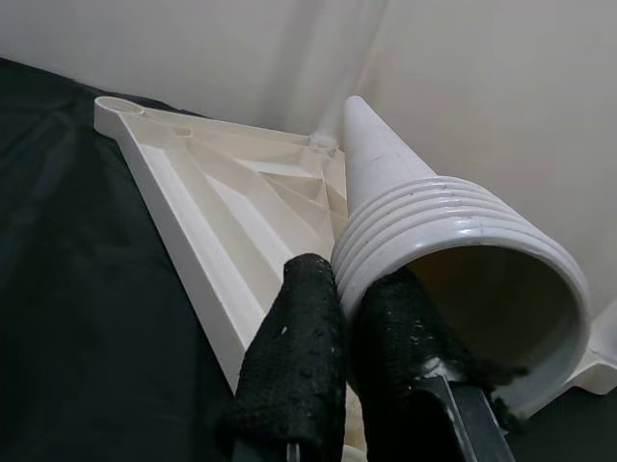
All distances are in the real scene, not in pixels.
point (131, 421) distance from point (110, 425) - 0.9 centimetres
depth of point (236, 137) - 52.3 centimetres
point (268, 147) depth estimate - 55.4 centimetres
